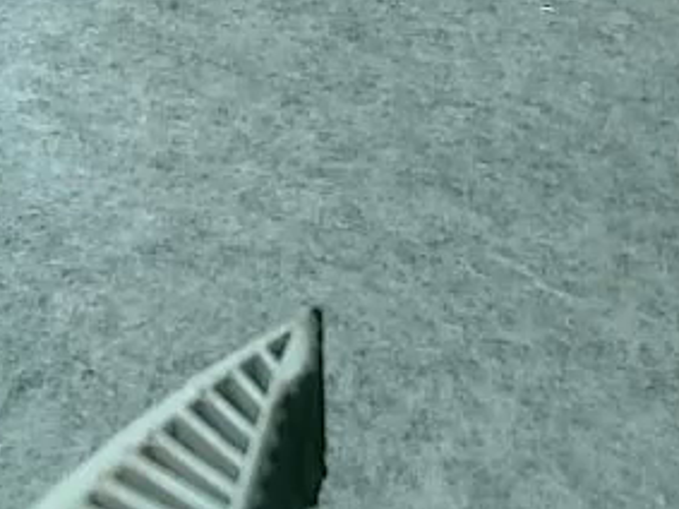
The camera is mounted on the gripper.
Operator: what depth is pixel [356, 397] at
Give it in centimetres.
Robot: ~28.6 centimetres
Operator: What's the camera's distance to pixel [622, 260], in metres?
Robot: ~0.329 metres
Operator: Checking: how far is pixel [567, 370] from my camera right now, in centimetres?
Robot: ~30.0 centimetres
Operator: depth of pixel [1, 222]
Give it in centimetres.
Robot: ~31.1 centimetres
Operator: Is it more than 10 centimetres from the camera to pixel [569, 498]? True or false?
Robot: true
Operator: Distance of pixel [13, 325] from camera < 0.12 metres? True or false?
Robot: false
